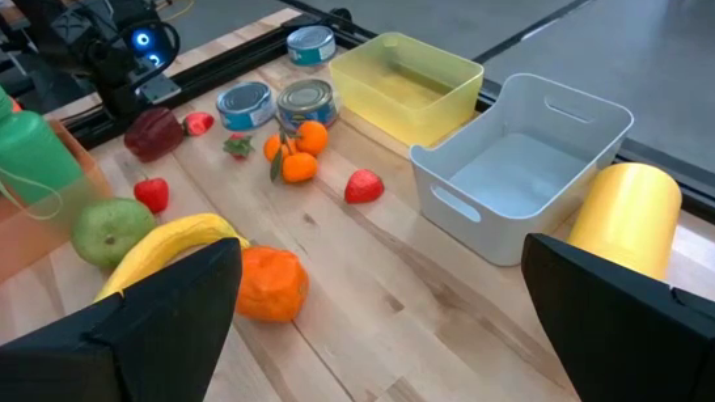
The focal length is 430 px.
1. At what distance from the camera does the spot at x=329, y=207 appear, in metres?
0.494 metres.
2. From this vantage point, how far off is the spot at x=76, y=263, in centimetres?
48.5 centimetres.
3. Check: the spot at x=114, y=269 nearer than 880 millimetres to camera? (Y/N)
Y.
